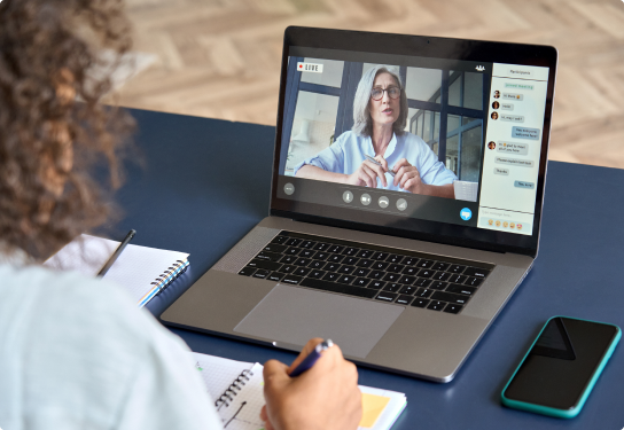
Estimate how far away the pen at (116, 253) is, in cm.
166.3
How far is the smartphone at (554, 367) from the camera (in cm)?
144.4
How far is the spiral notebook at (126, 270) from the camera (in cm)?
164.6
